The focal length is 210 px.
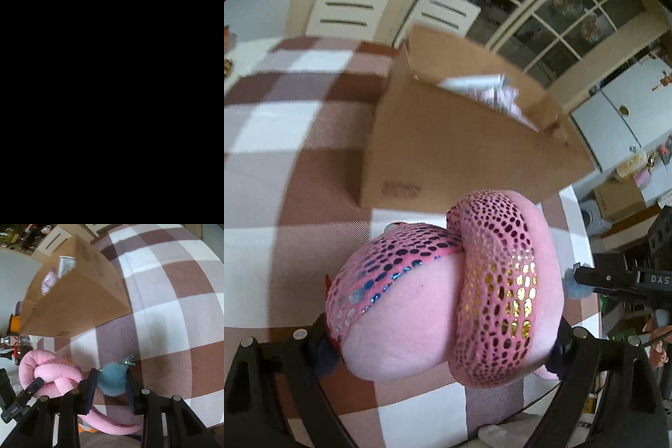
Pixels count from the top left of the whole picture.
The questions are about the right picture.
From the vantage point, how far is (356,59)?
318 mm

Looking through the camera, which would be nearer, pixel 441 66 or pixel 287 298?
pixel 287 298

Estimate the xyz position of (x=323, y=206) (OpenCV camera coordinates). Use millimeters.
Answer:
(-137, -20, 204)

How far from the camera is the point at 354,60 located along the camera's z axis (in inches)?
12.25

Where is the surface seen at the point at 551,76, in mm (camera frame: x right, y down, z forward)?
(913, -1290, 1355)

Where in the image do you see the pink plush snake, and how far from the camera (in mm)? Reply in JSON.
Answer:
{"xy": [447, 293], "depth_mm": 72}

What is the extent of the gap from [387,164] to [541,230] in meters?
0.140

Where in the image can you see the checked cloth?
(257, 172)

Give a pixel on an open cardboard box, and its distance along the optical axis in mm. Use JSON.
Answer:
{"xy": [464, 148], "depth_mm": 166}

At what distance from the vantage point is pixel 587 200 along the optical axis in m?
1.516

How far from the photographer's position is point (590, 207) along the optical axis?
57.76 inches

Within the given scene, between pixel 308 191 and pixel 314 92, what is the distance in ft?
0.630

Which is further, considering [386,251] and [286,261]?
[286,261]

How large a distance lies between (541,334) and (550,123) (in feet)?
0.955

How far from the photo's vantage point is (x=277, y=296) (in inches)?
5.80

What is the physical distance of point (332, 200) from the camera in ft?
0.697

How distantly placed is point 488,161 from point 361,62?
1.234 ft

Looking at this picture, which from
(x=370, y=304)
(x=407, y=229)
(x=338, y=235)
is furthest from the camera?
(x=338, y=235)

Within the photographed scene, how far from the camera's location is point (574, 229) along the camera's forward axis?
46.1 cm

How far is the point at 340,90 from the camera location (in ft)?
0.887
